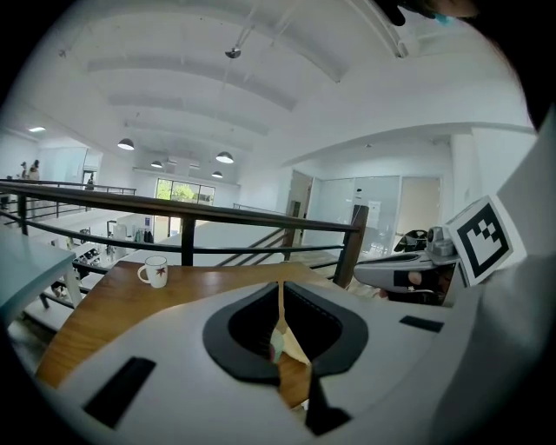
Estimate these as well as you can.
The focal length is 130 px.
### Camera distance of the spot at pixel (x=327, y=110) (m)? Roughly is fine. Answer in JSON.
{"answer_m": 1.80}

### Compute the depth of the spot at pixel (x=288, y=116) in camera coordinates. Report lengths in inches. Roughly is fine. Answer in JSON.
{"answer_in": 107}

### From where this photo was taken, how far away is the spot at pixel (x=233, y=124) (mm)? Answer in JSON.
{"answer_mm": 3095}

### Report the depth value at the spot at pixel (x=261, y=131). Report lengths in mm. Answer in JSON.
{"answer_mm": 3459}

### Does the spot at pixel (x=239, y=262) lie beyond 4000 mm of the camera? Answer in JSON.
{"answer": false}

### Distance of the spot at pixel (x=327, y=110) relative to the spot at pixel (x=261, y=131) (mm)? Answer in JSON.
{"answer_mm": 2268}

